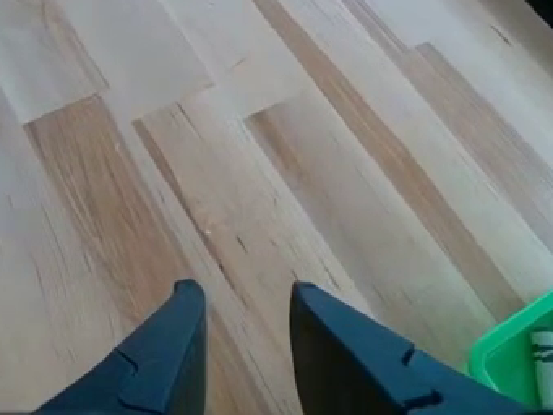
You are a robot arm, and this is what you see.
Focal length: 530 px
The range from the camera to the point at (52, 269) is 0.201 m.
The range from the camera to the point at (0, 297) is 0.193 m.
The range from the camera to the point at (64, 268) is 0.202 m.
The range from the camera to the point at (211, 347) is 0.203 m.
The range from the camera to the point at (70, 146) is 0.224 m.
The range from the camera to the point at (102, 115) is 0.233 m.
